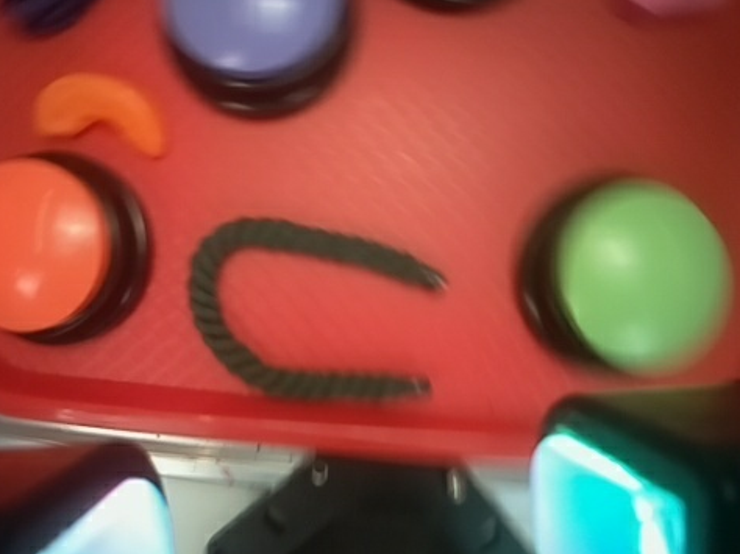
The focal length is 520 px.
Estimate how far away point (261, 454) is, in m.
0.228
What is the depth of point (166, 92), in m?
0.223
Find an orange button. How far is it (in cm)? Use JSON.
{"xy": [27, 241], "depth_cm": 19.5}
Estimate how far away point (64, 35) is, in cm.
22.1
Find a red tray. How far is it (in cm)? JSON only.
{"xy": [461, 120], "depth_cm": 22.7}
